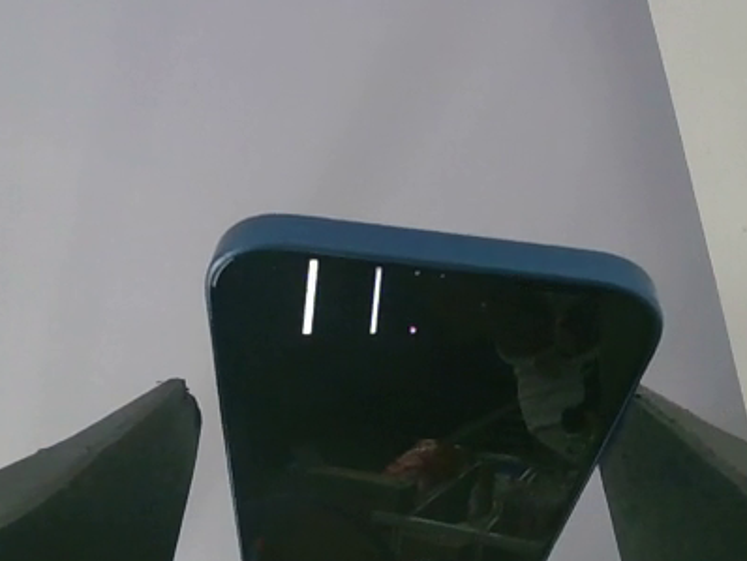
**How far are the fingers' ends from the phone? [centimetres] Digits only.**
1.6

